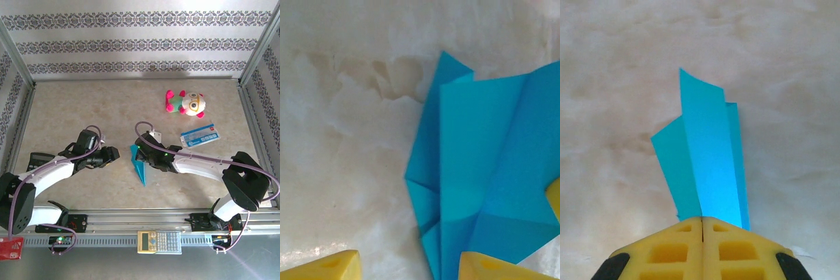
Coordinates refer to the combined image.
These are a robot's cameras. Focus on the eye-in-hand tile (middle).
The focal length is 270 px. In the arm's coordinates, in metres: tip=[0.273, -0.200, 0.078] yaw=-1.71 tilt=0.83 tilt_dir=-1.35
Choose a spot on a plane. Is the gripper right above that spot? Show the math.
Plane: pixel (495, 177)
Where the gripper would land: (318, 214)
Gap right in the image: about 0.109 m
Gap up in the image: about 0.010 m
Image right, in the arm's axes = (cos(yaw), sin(yaw)) = (cos(-1.71), sin(-1.71)) = (-0.139, -0.990)
Image up, in the arm's axes = (-sin(yaw), cos(yaw)) = (0.990, -0.139)
Move = gap right * image right + gap up * image up = 0.109 * (-0.139, -0.990) + 0.010 * (0.990, -0.139) = (-0.005, -0.109) m
Target = tip + move = (0.273, -0.200) + (-0.005, -0.109) = (0.268, -0.309) m
Length of the move = sqrt((-0.005)^2 + (-0.109)^2) = 0.109 m
Lined up (within 0.02 m)? 0.109 >= 0.02, so no
